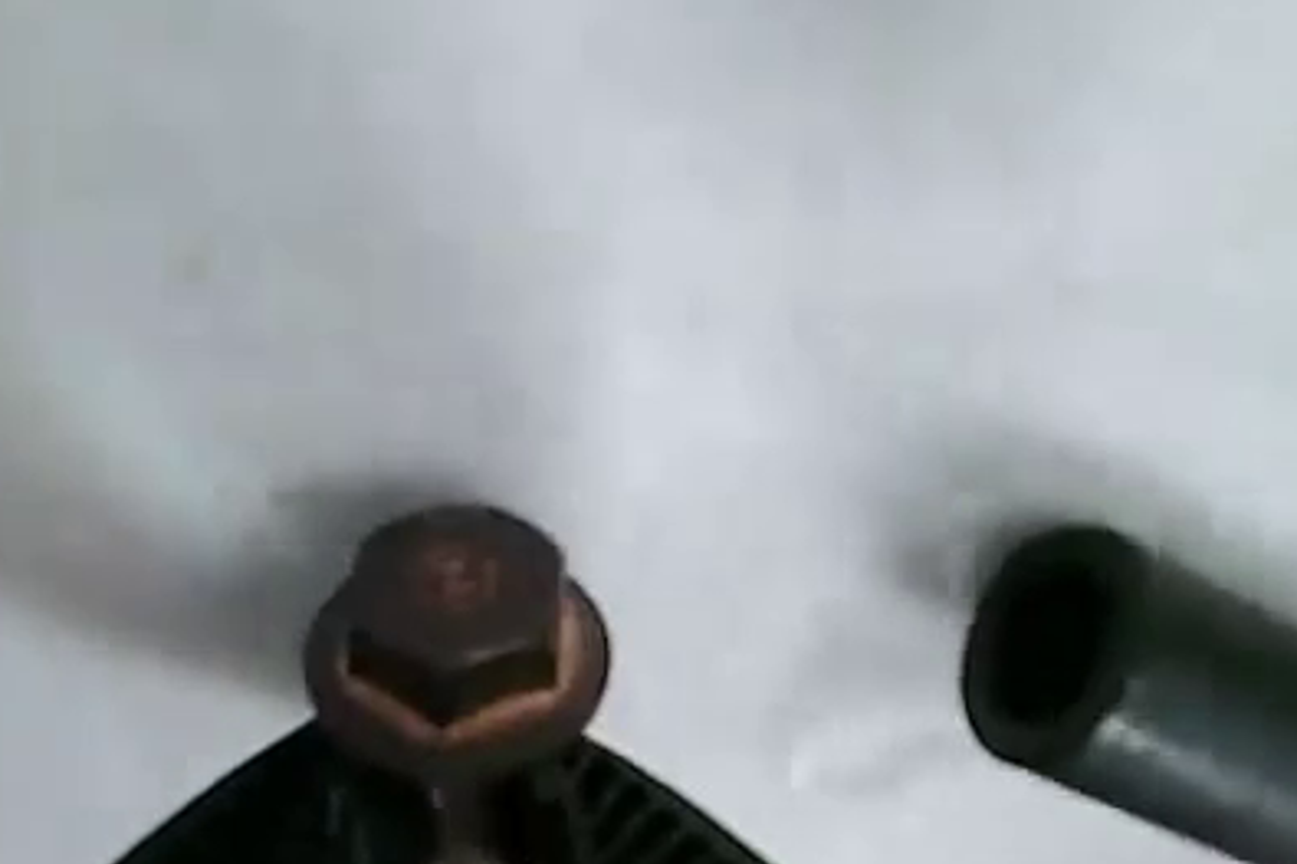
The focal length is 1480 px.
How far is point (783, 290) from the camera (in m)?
0.11
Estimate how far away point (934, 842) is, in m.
0.16
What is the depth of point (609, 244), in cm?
10.7
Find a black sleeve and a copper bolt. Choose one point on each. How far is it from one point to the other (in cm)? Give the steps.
Black sleeve: at (1219, 721), depth ≈ 12.5 cm
Copper bolt: at (458, 661), depth ≈ 11.0 cm
Difference in the image plane ≈ 6.4 cm
Depth difference = 12.5 − 11.0 = 1.5 cm
Total distance = √(difference in the image plane² + depth difference²) = √(6.4² + 1.5²) = 6.6 cm
